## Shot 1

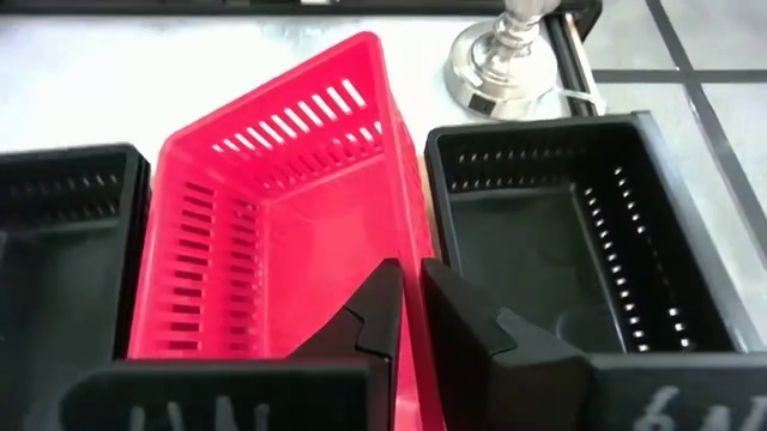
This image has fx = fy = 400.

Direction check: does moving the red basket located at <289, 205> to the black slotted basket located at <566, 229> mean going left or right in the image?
right
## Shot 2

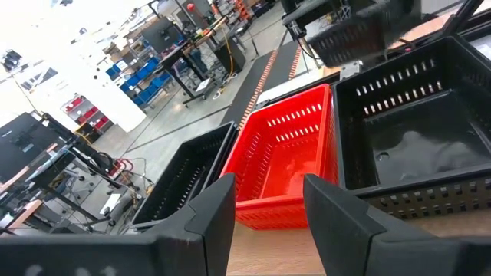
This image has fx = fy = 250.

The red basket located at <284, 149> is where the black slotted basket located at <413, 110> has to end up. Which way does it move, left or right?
left
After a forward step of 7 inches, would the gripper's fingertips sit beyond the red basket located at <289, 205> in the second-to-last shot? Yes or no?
Yes
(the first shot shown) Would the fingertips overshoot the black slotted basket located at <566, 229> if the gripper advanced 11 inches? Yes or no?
Yes
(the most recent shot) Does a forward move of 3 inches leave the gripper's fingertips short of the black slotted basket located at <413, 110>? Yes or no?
Yes
